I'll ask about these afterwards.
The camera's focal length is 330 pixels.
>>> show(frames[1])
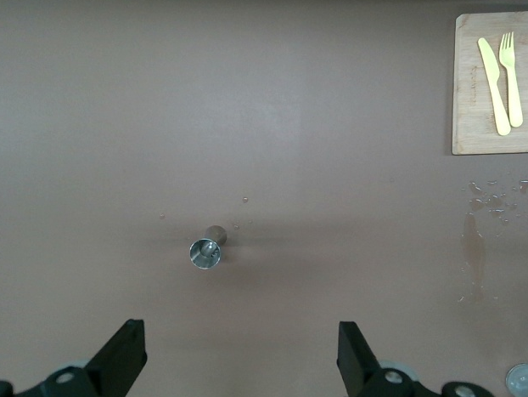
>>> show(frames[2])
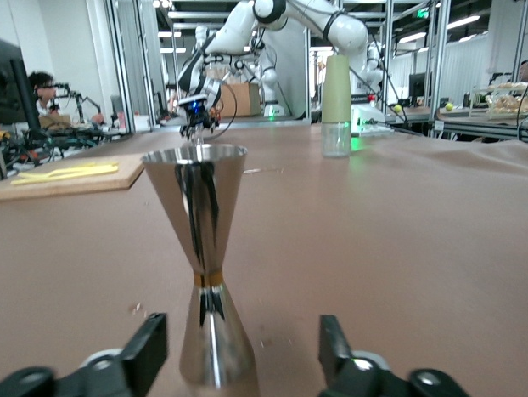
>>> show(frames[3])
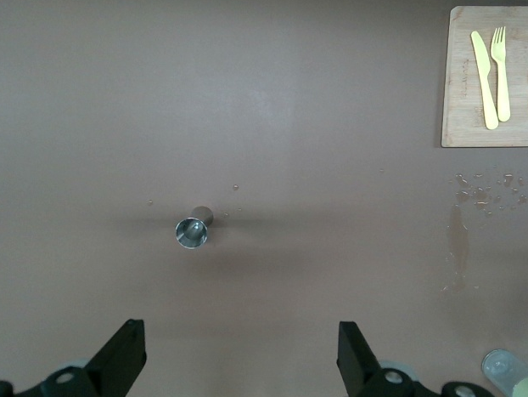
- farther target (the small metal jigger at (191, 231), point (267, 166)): point (267, 166)
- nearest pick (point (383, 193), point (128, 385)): point (128, 385)
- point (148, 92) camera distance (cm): 56
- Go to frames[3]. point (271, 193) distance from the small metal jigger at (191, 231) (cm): 17
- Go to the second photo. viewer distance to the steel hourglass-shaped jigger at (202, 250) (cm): 14
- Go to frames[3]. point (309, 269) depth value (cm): 63
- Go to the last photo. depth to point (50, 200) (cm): 58
